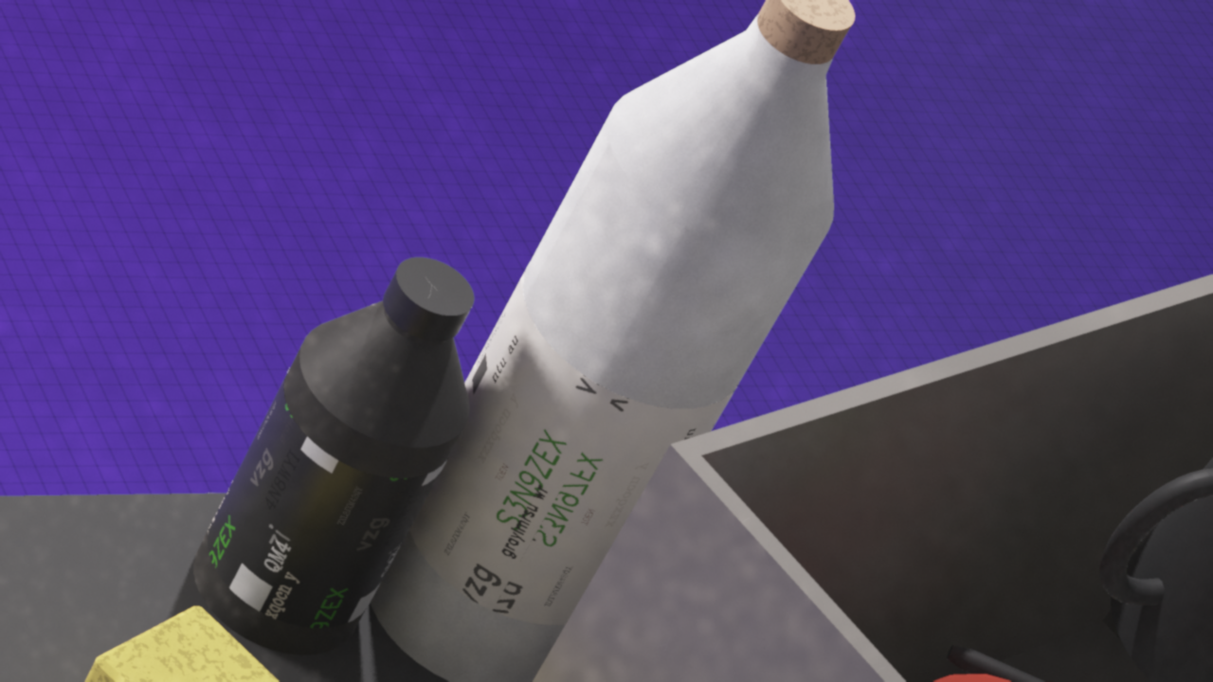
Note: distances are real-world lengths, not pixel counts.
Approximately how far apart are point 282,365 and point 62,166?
0.648 feet

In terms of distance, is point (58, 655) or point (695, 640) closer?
point (695, 640)

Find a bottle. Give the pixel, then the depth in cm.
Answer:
[340,466], 164.9 cm

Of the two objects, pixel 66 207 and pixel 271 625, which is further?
pixel 66 207

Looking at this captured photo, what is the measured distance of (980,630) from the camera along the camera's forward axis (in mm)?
1832

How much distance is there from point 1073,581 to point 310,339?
14.60 inches

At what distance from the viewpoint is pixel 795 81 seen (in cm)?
159.0

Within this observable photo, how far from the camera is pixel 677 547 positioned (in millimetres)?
1531

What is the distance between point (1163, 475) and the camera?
6.039ft

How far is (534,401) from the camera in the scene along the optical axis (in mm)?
1658

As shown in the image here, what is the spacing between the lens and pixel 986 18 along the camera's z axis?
348.9 cm

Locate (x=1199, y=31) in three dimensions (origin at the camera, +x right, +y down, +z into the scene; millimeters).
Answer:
(465, -243, 3608)

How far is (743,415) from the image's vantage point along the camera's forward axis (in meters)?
3.00

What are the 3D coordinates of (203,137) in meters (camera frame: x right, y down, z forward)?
(-0.261, -0.132, 2.976)

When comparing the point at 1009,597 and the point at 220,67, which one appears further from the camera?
the point at 220,67

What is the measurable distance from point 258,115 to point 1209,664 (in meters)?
1.42

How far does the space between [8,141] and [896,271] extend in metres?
0.66

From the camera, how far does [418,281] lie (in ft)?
5.37
